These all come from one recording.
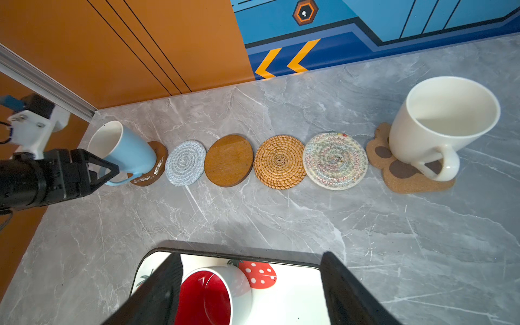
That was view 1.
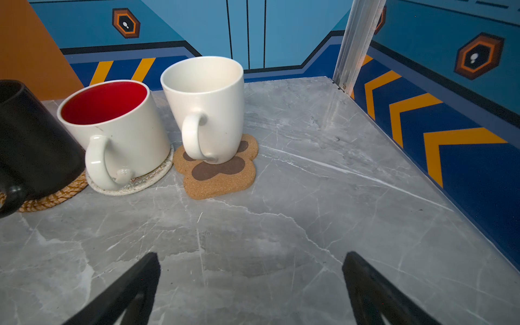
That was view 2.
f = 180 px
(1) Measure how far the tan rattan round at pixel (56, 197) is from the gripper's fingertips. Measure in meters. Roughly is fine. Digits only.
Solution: 0.26
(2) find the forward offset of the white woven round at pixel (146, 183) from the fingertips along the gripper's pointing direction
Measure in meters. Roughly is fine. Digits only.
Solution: 0.12
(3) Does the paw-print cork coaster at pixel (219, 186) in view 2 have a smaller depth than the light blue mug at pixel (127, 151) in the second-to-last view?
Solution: yes
